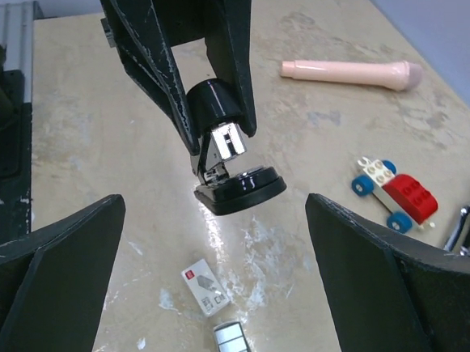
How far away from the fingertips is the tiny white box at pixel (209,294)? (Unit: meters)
About 0.23 metres.

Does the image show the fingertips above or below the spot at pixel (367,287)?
Above.

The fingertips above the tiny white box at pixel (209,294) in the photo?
Yes.

